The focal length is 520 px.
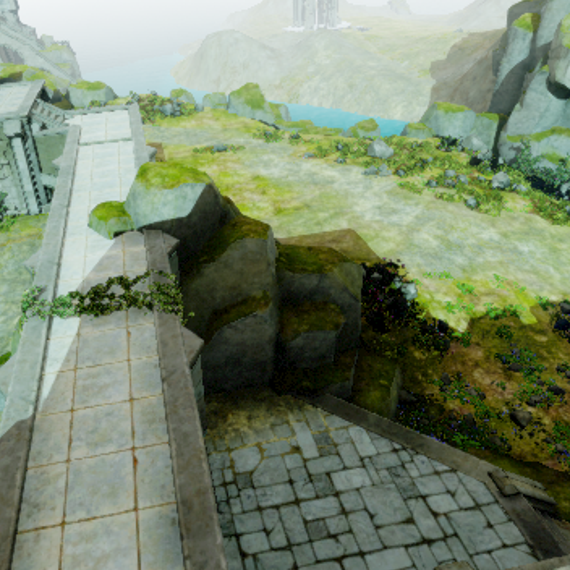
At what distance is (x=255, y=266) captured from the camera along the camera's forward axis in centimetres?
1769

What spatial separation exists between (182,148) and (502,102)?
2465 cm

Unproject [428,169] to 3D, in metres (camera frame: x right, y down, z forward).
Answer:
(8.85, -7.51, 33.94)

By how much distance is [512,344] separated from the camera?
22.4 metres

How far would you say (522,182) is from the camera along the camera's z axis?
33.1m

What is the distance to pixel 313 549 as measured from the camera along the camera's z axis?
1446 centimetres

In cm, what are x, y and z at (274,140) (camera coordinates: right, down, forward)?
(-86, -1105, 3849)

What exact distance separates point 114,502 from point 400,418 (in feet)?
39.3

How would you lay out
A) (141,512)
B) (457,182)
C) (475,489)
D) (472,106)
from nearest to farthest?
1. (141,512)
2. (475,489)
3. (457,182)
4. (472,106)

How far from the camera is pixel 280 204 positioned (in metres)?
29.9

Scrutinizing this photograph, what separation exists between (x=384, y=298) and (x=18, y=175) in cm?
2085

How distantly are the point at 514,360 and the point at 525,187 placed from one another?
14709 millimetres

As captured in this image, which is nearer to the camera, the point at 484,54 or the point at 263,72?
the point at 484,54

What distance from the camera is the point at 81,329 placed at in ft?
44.6

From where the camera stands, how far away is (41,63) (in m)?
61.7

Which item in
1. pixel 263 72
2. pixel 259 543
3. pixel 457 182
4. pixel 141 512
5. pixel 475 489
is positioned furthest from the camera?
pixel 263 72

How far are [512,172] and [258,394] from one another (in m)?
24.6

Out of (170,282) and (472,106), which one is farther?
(472,106)

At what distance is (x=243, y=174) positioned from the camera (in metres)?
33.5

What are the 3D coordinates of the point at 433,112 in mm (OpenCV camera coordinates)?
(10456, -12576, 38084)

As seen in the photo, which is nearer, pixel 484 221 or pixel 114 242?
pixel 114 242

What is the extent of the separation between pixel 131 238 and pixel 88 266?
2.03 m

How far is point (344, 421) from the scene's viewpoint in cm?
1777
